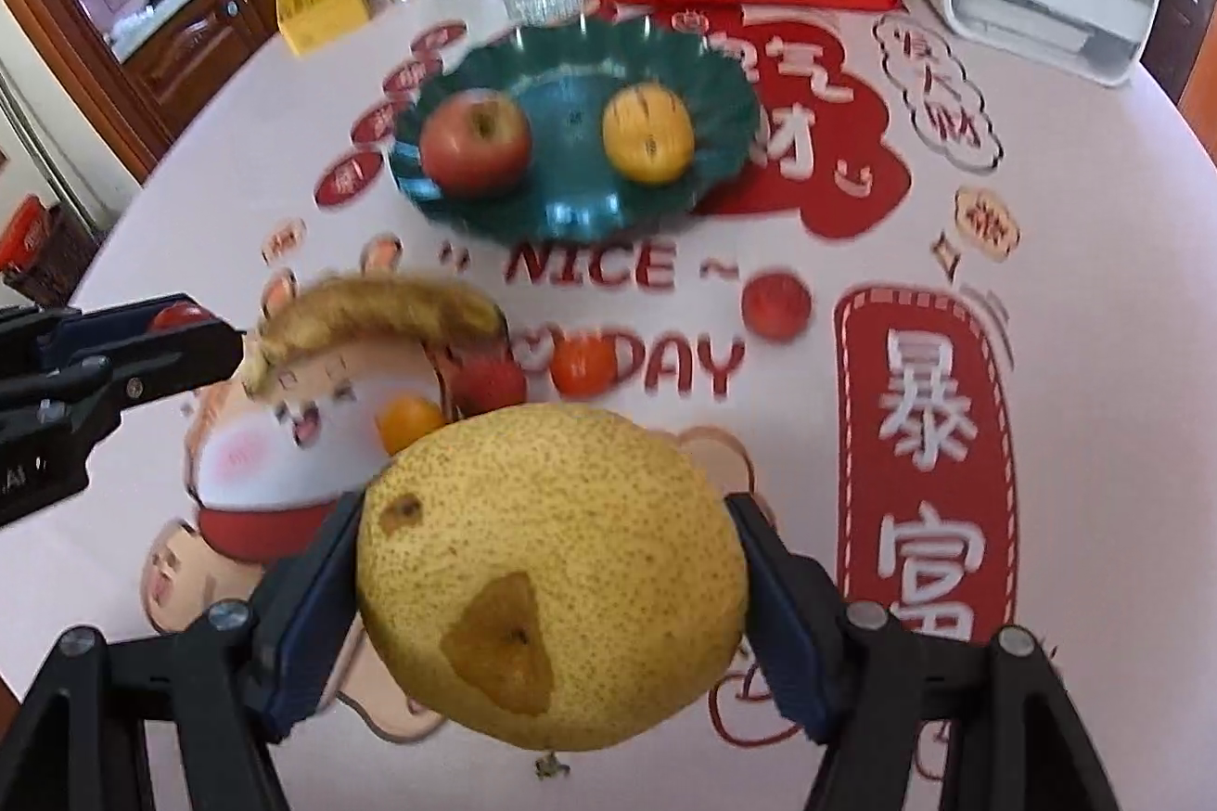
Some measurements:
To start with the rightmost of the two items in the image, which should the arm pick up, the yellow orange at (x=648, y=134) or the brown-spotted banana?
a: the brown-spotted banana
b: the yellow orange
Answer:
b: the yellow orange
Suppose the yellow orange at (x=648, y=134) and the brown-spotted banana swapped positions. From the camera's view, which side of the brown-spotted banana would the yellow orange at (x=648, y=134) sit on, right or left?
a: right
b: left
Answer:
b: left
